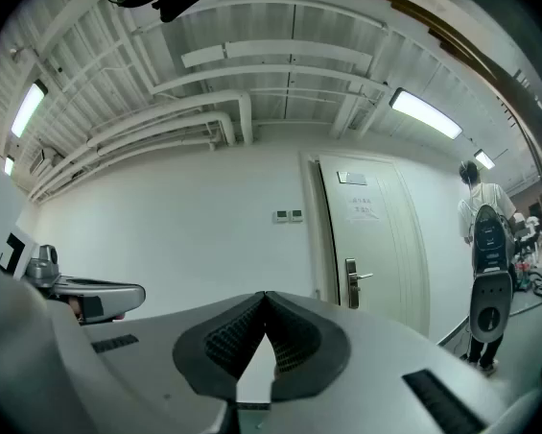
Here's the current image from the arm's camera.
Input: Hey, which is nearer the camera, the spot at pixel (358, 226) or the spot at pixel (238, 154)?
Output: spot at pixel (358, 226)
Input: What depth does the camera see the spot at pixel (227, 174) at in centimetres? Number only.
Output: 119.7
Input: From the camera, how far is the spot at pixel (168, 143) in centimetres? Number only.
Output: 112.3
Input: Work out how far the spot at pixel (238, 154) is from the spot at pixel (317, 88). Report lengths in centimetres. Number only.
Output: 99.6
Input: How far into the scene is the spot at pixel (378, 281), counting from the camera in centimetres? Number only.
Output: 89.9
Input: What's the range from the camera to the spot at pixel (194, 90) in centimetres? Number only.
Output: 98.0
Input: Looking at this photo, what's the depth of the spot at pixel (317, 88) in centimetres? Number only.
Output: 109.0
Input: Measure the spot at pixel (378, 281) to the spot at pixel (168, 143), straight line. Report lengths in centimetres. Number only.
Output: 216.0
